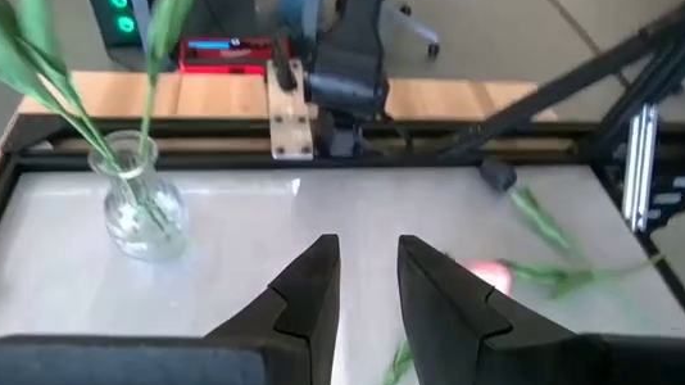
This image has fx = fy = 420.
Can you measure the surface at (404, 227) to the wooden block at (290, 113)? Roughly is fine. about 208 mm
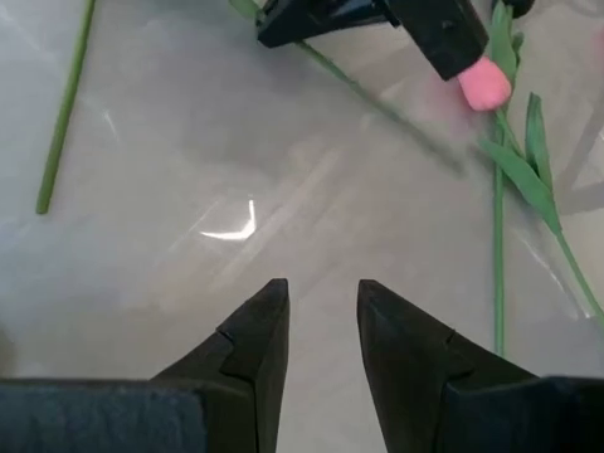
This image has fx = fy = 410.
Can you measure the loose stem at (62, 113) to the surface at (469, 365)? Roughly is fine. about 192 mm
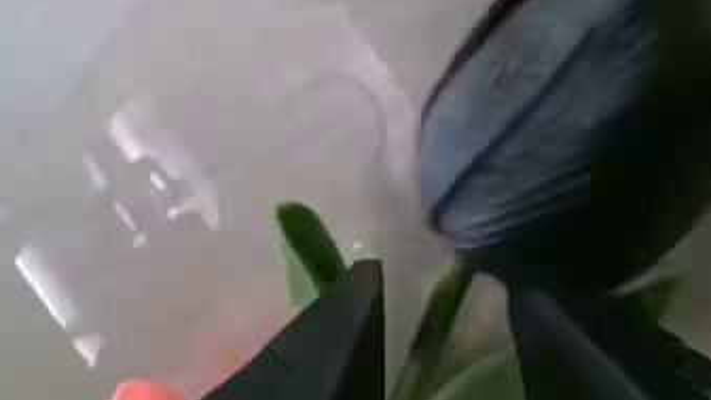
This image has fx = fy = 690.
Can you measure the surface at (709, 98) to the surface at (580, 358)? Roughly is fine. about 33 mm
